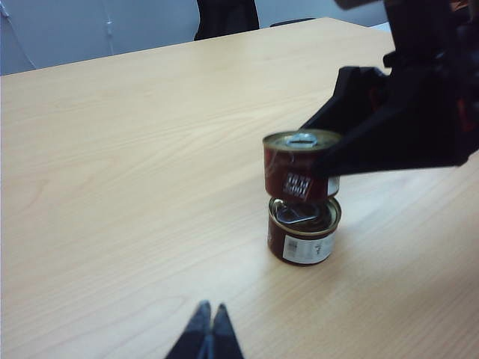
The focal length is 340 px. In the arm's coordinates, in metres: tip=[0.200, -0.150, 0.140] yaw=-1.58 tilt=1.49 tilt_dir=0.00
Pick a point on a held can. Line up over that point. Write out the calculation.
Held can: at (297, 168)
Spot straight below the gripper: below the picture
Gap right in the picture ≈ 0.039 m
Gap up in the picture ≈ 0.128 m
Picture right, in the arm's axes = (cos(yaw), sin(yaw)) = (cos(-1.58), sin(-1.58)) = (-0.009, -1.000)
Picture up, in the arm's axes = (-sin(yaw), cos(yaw)) = (1.000, -0.009)
Move = gap right · picture right + gap up · picture up = 0.039 · (-0.009, -1.000) + 0.128 · (1.000, -0.009) = (0.128, -0.040) m
New position = tip + move = (0.200, -0.150) + (0.128, -0.040) = (0.328, -0.190) m
Length of the move = √(0.128² + (-0.040)²) = 0.134 m
Already lined up (within 0.02 m)? 0.134 ≥ 0.02, so no
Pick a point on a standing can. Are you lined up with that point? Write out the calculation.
Standing can: at (304, 232)
Spot straight below the gripper: below the picture
Gap right in the picture ≈ 0.045 m
Gap up in the picture ≈ 0.122 m
Picture right, in the arm's axes = (cos(yaw), sin(yaw)) = (cos(-1.58), sin(-1.58)) = (-0.009, -1.000)
Picture up, in the arm's axes = (-sin(yaw), cos(yaw)) = (1.000, -0.009)
Move = gap right · picture right + gap up · picture up = 0.045 · (-0.009, -1.000) + 0.122 · (1.000, -0.009) = (0.122, -0.046) m
New position = tip + move = (0.200, -0.150) + (0.122, -0.046) = (0.322, -0.196) m
Length of the move = √(0.122² + (-0.046)²) = 0.130 m
Lined up (within 0.02 m)? 0.130 ≥ 0.02, so no
